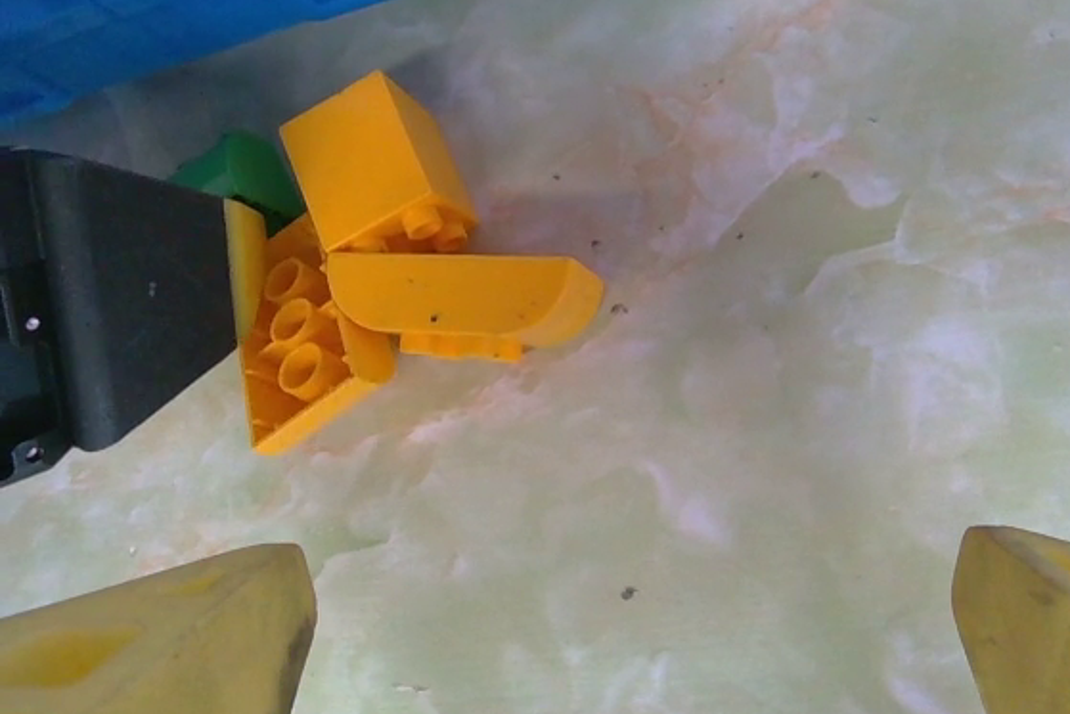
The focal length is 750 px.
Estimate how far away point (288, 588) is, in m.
0.088
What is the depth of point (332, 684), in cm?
19.8
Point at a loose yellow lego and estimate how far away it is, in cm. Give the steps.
Position in the image: (383, 270)
Edge pixels: (463, 356), (465, 254)
Size in the image = sqrt((465 - 463)**2 + (356 - 254)**2) = 102 px
True size ~ 2.5 cm
Depth = focal length * true size / size in the image = 750 * 2.5 / 102 = 18.4 cm
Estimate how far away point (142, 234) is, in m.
0.151
